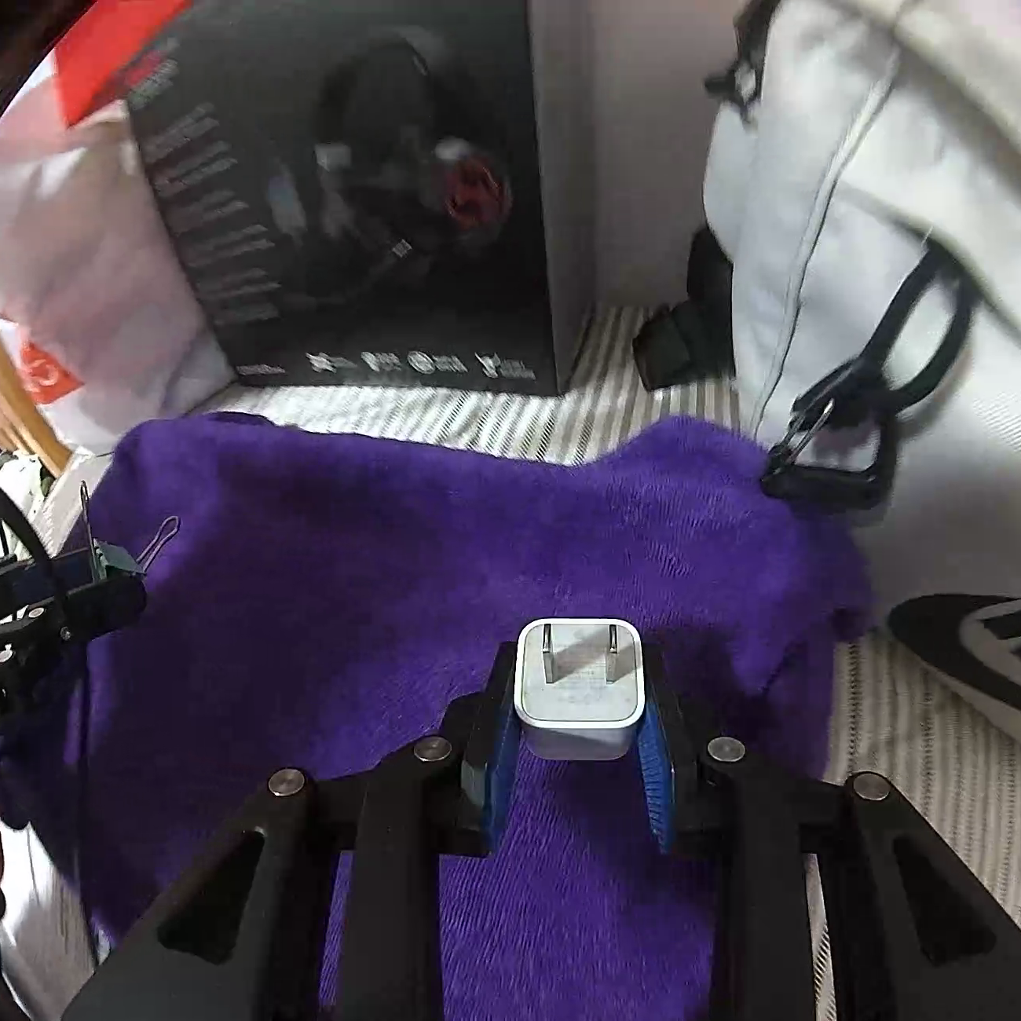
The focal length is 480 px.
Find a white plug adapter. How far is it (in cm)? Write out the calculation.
Pixel: (580, 671)
Endpoints: (514, 689), (643, 689)
Apparent size = 643 - 514 = 129 px
True size ~ 2.6 cm
Distance from the camera = focal length * true size / apparent size = 480 * 2.6 / 129 = 9.7 cm
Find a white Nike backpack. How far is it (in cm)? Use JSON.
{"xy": [946, 309], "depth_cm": 6.7}
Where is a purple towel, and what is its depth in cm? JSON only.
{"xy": [335, 587], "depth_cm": 15.9}
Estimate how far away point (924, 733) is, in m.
0.124
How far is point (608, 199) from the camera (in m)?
0.208
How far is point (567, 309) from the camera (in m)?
0.198
